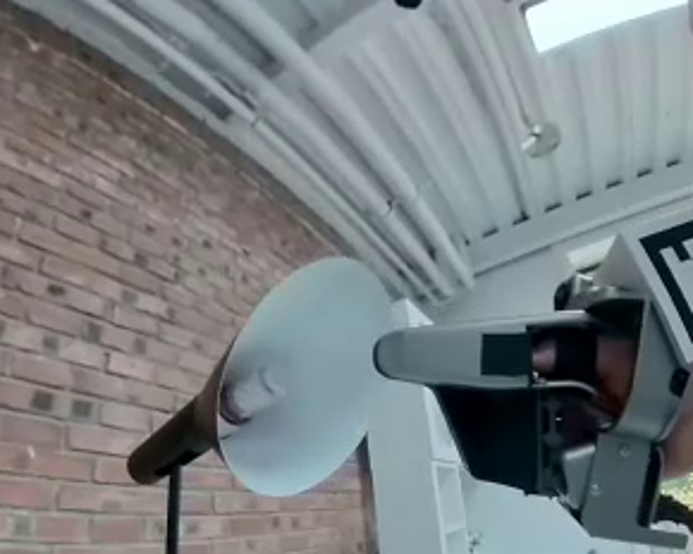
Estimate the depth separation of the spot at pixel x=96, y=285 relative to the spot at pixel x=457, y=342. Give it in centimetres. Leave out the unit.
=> 55.6
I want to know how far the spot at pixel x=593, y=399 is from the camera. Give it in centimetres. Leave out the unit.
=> 15.0
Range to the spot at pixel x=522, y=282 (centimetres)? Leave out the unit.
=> 260.8
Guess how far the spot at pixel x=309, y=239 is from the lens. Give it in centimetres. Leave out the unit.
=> 176.6
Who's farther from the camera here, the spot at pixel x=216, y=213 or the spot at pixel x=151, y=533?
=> spot at pixel x=216, y=213
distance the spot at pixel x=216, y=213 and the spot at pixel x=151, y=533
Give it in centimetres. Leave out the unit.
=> 100.9
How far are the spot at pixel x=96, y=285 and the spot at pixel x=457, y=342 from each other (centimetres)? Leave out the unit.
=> 82.7
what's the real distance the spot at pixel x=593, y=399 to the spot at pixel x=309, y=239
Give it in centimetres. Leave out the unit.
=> 165.8
